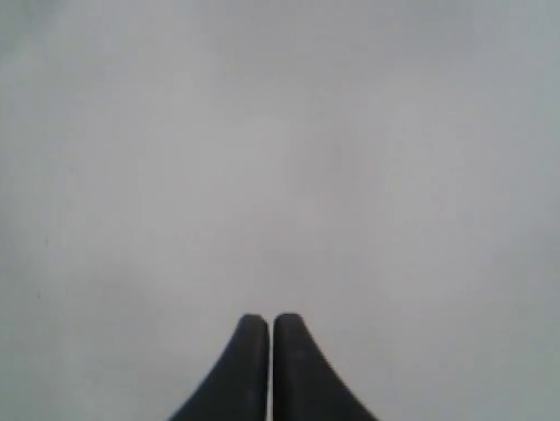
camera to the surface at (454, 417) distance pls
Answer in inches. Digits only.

24.8

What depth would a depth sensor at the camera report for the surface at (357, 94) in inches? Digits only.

24.0

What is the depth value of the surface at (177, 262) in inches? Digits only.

26.2

